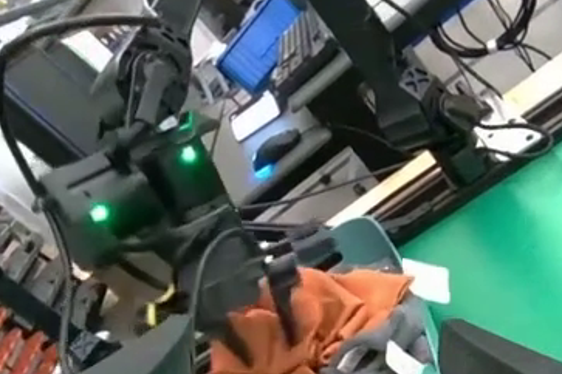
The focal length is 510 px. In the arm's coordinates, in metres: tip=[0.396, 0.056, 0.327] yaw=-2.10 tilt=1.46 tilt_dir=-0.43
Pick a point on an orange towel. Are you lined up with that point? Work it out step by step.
Orange towel: at (344, 303)
Spot straight below the gripper: below the picture
Offset right in the picture ≈ -0.087 m
Offset up in the picture ≈ 0.285 m
Picture right, in the arm's axes = (cos(yaw), sin(yaw)) = (cos(-2.10), sin(-2.10)) = (-0.505, -0.863)
Picture up, in the arm's axes = (-sin(yaw), cos(yaw)) = (0.863, -0.505)
Move = offset right × picture right + offset up × picture up = -0.087 × (-0.505, -0.863) + 0.285 × (0.863, -0.505) = (0.290, -0.069) m
New position = tip + move = (0.396, 0.056) + (0.290, -0.069) = (0.686, -0.013) m
Distance to move = √(0.290² + (-0.069)²) = 0.298 m
Lined up (within 0.02 m)? 0.298 ≥ 0.02, so no
